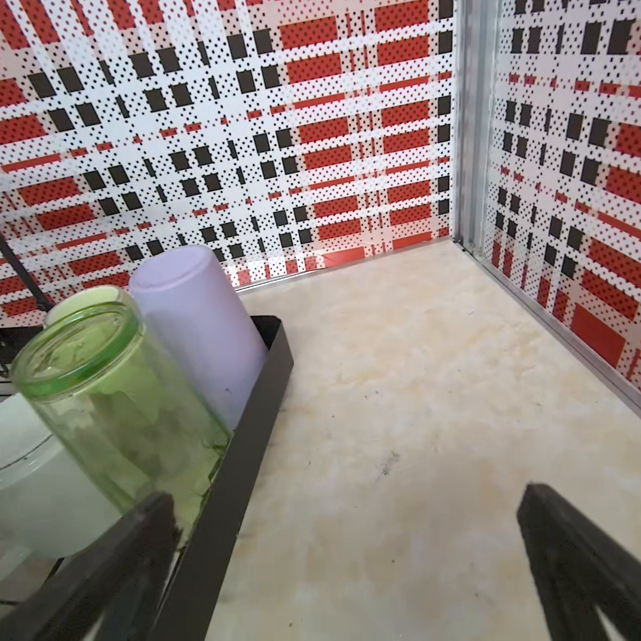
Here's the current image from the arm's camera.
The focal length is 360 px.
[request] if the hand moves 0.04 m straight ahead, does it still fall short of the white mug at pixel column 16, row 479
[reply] Yes.
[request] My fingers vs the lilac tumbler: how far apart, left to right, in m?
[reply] 0.116 m to the left.
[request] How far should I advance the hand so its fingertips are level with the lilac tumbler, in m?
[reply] I'd say 0.166 m.
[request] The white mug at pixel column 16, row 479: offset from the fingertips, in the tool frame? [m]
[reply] Go 0.195 m to the left, 0.086 m down and 0.084 m forward.
